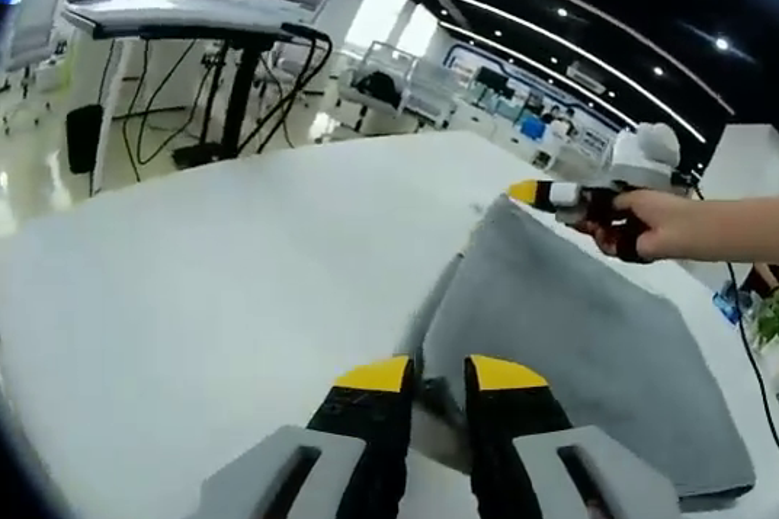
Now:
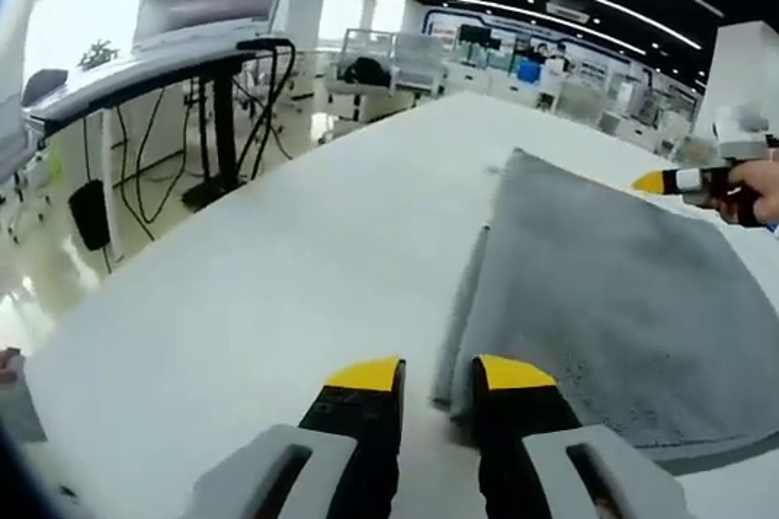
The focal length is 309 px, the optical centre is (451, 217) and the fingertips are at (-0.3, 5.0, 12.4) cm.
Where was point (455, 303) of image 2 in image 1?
[412, 324]
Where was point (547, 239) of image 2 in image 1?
[513, 277]
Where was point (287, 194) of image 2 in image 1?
[284, 177]
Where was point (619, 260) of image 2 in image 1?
[575, 310]
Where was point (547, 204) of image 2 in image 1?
[519, 246]
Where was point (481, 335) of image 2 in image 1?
[437, 359]
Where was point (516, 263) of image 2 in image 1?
[480, 294]
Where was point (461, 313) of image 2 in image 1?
[416, 335]
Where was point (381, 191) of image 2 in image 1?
[371, 199]
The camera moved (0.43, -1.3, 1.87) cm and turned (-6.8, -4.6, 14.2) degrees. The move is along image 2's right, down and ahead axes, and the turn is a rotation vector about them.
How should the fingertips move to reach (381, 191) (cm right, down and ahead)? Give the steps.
Same point in image 1: (371, 199)
Lens distortion: too large to triangulate
Estimated depth ≈ 26.5 cm
Right of the camera = (x − centre x) × depth ÷ focal length = (381 − 451) × 26.5 ÷ 309 = -6.0 cm
Down from the camera = (y − centre y) × depth ÷ focal length = (191 − 217) × 26.5 ÷ 309 = -2.2 cm
From the fingertips = (right, down, depth) − fingertips = (-6.0, -2.2, 26.5) − (-0.3, 5.0, 12.4) = (-5.7, -7.2, 14.1) cm
Between the fingers? no
